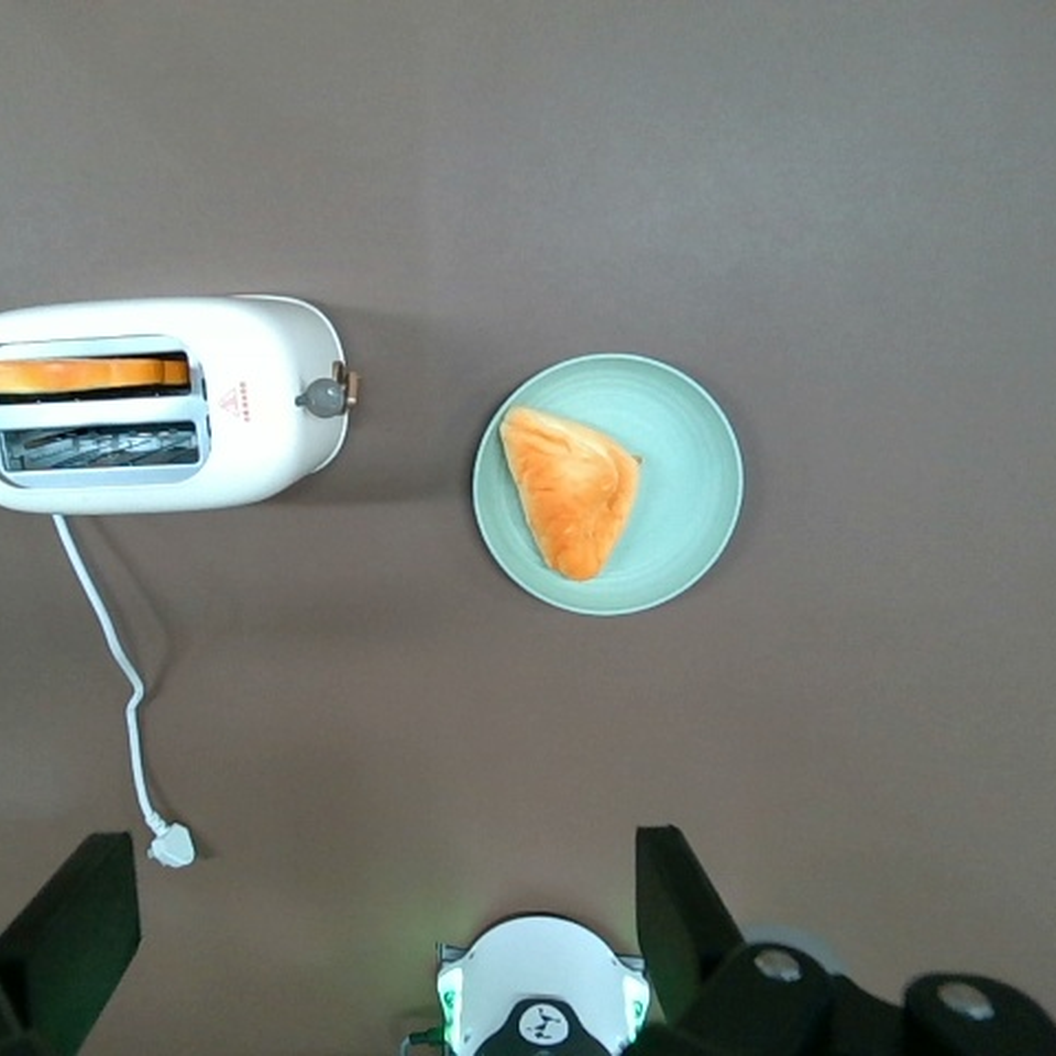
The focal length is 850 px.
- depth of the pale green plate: 63.3 centimetres
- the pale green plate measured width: 20.1 centimetres
